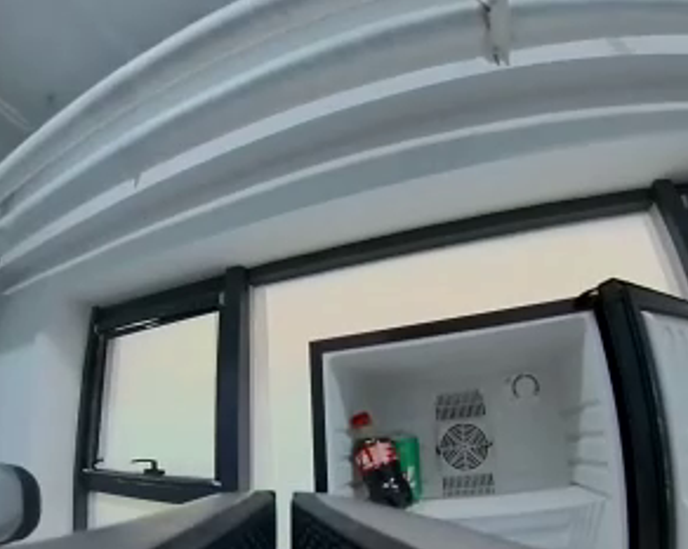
Checking: how far is the spot at pixel (578,135) from my camera right now? Give it in inches.
Answer:
39.4 inches.
Calculate the distance from the spot at pixel (441,486) to the spot at pixel (578,135). Give it in inches.
Answer:
41.8 inches.
Estimate the distance between the camera and the green can at (413,462). Give it in inches.
Answer:
20.6 inches.
Would the spot at pixel (258,472) be farther from the viewpoint than the spot at pixel (590,524)? (Y/N)
Answer:
Y.
Work out how far the spot at pixel (354,166) is from the camera's viewpoint. Give it in inches.
Answer:
46.4 inches.
Compute the depth of the spot at pixel (533,255) in camera coordinates. Give it in inches.
Answer:
48.8 inches.
Looking at this photo, is the spot at pixel (86,444) or the spot at pixel (441,486) farther from where the picture was taken?
Answer:
The spot at pixel (86,444).
